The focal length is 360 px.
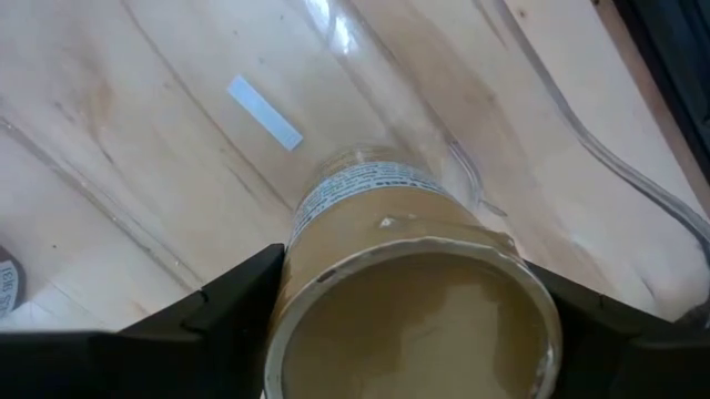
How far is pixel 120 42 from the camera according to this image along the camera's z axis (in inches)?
6.00

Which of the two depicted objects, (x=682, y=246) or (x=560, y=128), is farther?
(x=682, y=246)

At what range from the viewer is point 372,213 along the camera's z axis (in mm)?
77

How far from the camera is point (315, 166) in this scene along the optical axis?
172mm

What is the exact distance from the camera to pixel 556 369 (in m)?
0.07

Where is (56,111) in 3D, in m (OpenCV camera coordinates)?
(-0.133, -0.040, 0.158)

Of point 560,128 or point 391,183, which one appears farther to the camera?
point 560,128

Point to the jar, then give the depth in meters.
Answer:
(411, 282), 0.074 meters

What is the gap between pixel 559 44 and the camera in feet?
0.54

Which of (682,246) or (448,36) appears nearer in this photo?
(448,36)

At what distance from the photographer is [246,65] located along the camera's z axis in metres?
0.16

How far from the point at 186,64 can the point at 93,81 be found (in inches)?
1.64

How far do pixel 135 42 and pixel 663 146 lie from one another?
25.8cm

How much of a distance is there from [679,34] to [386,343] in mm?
185

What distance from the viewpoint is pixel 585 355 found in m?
0.07

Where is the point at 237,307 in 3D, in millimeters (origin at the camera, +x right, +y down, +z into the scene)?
(-23, 21, 70)

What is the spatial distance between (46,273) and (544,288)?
0.22 meters

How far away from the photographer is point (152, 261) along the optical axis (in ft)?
0.59
